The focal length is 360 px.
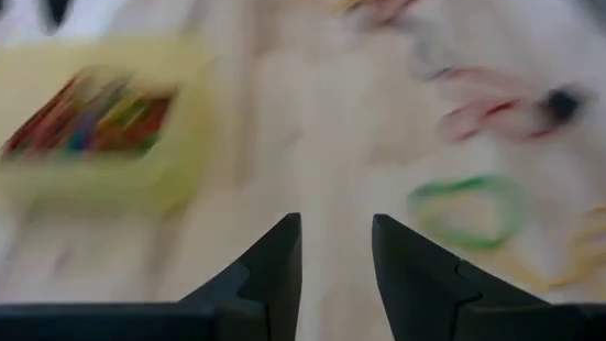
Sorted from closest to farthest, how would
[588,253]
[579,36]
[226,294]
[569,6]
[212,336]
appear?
[212,336], [226,294], [588,253], [579,36], [569,6]

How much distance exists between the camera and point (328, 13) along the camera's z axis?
0.377 meters

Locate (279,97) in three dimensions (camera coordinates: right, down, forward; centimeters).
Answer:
(-2.0, -6.4, 31.0)

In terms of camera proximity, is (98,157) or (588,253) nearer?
(588,253)

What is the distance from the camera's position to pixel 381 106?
11.41 inches

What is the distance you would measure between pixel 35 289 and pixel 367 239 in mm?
217

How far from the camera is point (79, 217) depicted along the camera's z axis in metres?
0.260

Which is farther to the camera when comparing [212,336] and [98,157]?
[98,157]

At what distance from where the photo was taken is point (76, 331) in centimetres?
3.5

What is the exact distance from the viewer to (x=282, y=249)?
8.0 cm

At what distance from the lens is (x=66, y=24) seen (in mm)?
424

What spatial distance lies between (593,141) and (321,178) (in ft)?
0.634

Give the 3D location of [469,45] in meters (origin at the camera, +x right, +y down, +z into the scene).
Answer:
(0.152, -0.114, 0.321)

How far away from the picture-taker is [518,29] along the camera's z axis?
12.86 inches

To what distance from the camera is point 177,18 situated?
40.5 cm

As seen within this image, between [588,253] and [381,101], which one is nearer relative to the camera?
[588,253]

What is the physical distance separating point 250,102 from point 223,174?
0.250ft

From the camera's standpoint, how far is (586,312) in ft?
0.115

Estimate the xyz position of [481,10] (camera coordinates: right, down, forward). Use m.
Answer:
(0.178, -0.160, 0.350)

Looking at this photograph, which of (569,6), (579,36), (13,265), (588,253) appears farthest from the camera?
(569,6)

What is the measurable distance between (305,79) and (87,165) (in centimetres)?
18.8

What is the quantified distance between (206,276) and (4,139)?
0.225 meters

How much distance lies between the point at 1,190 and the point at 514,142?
1.166ft
